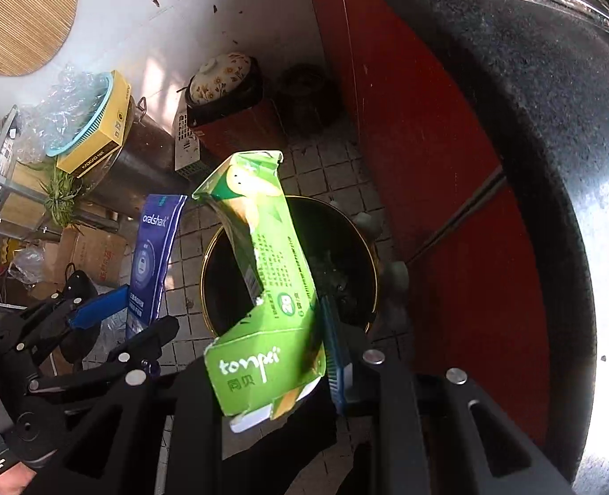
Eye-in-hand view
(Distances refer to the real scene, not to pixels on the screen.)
1. Now find how far the spot at pixel (x=443, y=178) is from the spot at pixel (x=177, y=151). Reply in plain English.
Approximately 946 mm.
2. Let me know the depth of the spot at pixel (x=443, y=178). Reply in plain English.
About 252 mm.
3. Estimate depth: the spot at pixel (x=113, y=294). Reply in plain English.
About 164 mm.
4. Which of the spot at pixel (x=369, y=248) and the spot at pixel (x=177, y=151) is at the greater distance from the camera? Reply in plain English.
The more distant is the spot at pixel (x=177, y=151).
5. Can you tell if the spot at pixel (x=309, y=63) is more than 2000 mm away from the camera? (Y/N)
N
6. From this vantage point, how far off is the spot at pixel (x=263, y=319)? Reply in plain English.
The depth is 91 mm.
7. depth of the spot at pixel (x=352, y=135)
Reply in plain English.
Its depth is about 927 mm.
